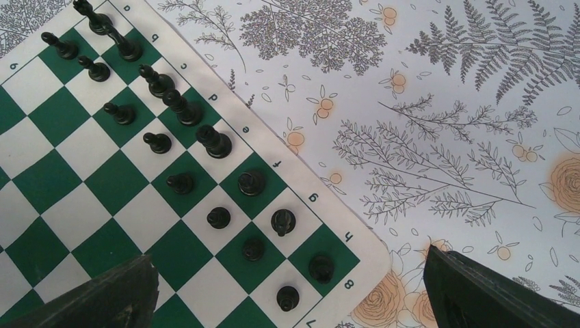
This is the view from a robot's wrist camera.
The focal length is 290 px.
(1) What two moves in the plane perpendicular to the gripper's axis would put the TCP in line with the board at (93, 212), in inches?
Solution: Left by 6.1 inches, down by 2.1 inches.
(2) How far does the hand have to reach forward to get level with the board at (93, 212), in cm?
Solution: 10.7 centimetres.
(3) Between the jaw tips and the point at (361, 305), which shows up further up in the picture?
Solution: The jaw tips.
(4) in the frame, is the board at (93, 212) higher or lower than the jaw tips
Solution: Higher.
